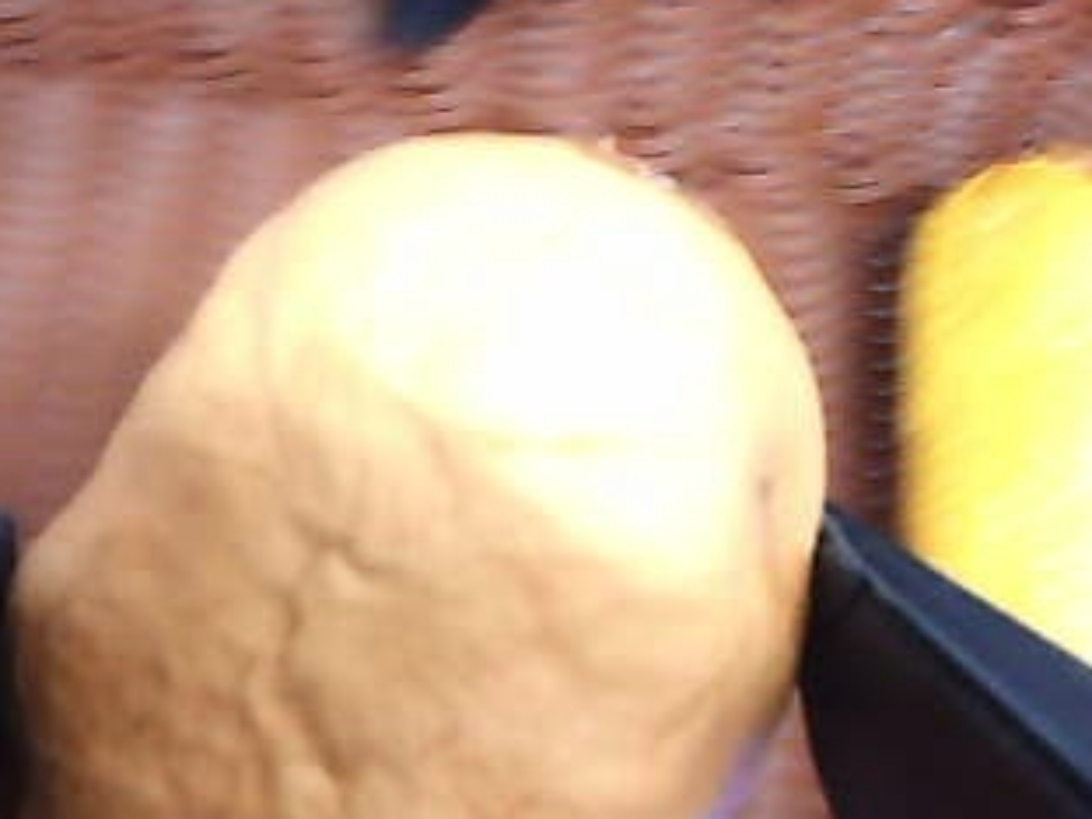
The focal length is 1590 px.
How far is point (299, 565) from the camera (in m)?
0.11
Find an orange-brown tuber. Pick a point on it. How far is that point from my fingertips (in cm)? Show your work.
Where the fingertips would meet: pixel (399, 558), depth ≈ 13.3 cm
Orange-brown tuber: pixel (428, 582), depth ≈ 10.9 cm
Forward = object depth - fingertip depth = 10.9 - 13.3 = -2.4 cm
Right of the fingertips ≈ 0.2 cm
Down from the fingertips ≈ -0.3 cm
Total distance = √(forward² + right² + down²) = √((-2.4)² + 0.2² + (-0.3)²) = 2.4 cm
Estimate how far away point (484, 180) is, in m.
0.12
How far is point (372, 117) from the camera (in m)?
0.37
